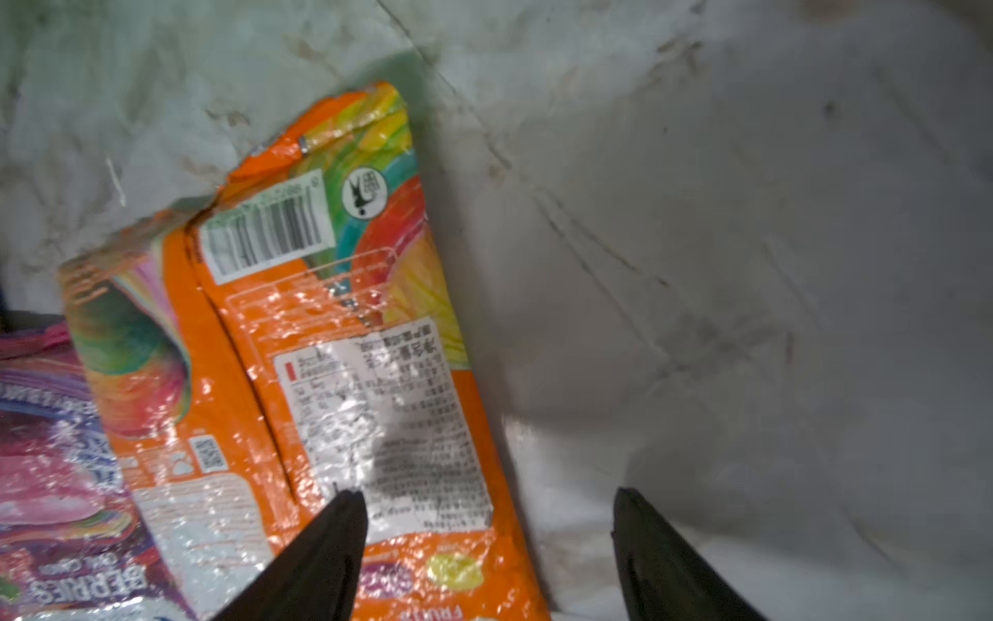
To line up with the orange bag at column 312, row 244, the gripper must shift left.
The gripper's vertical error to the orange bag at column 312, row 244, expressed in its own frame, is 6.2 centimetres up.
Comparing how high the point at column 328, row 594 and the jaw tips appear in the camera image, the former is lower.
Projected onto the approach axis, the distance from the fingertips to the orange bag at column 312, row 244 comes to 2.1 centimetres.
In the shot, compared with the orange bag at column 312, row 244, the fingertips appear lower.
